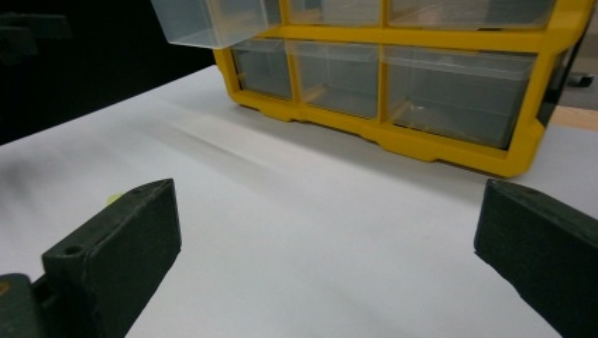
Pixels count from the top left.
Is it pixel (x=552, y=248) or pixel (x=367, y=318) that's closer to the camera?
Pixel (x=552, y=248).
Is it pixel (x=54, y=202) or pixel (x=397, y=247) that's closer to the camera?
Pixel (x=397, y=247).
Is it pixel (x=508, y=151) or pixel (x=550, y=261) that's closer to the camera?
Pixel (x=550, y=261).
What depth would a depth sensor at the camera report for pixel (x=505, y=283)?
~0.189 m.
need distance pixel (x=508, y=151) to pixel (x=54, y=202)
~0.450 m.
